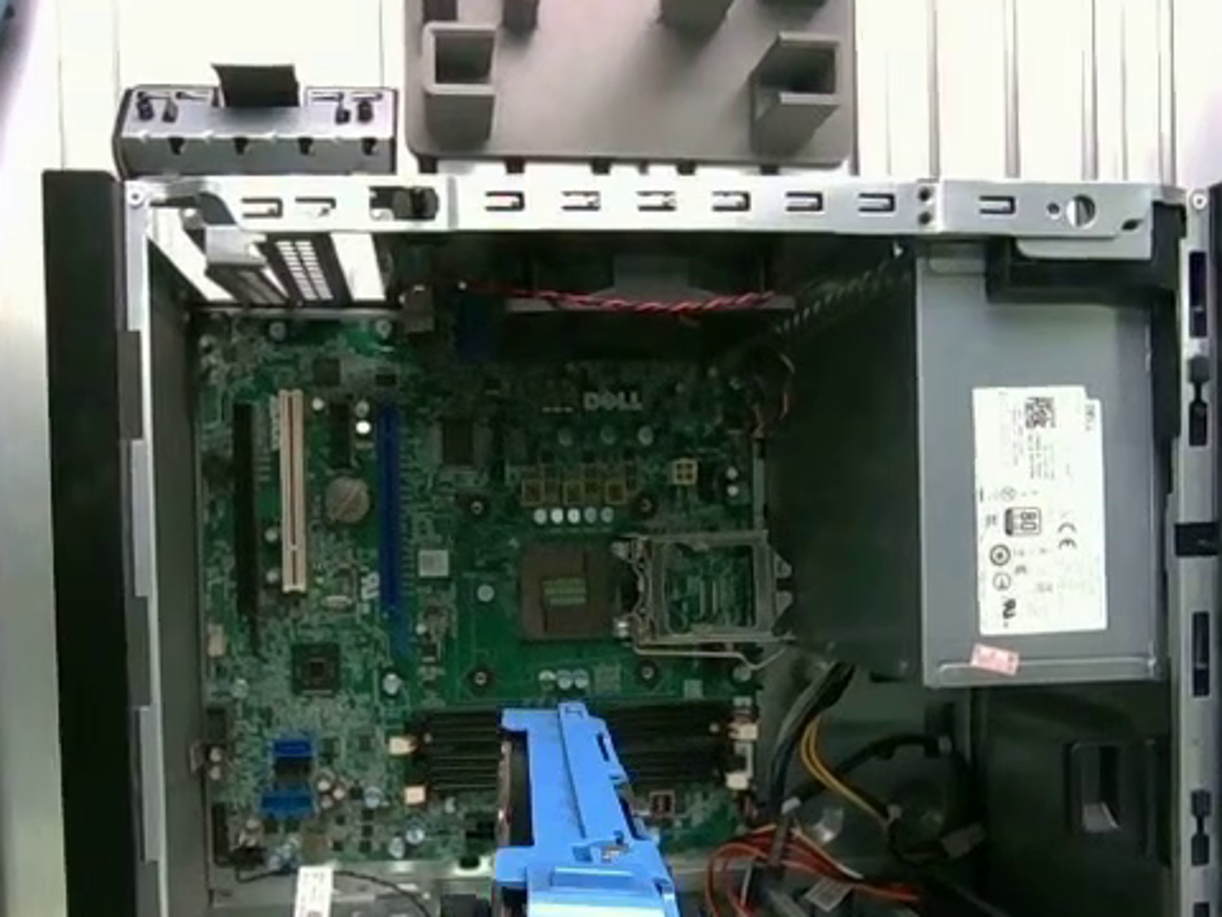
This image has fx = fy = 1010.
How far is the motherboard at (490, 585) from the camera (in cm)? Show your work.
Physical size ≈ 24.7 cm
Edges: (206, 591), (781, 579)
Size in the image = sqrt((781 - 206)^2 + (591 - 579)^2) = 575 px
Distance from the camera = focal length * physical size / size in the image = 1010 * 24.7 / 575 = 43.4 cm
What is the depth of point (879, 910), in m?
0.43
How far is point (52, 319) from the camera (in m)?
0.28
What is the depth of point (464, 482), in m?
0.44
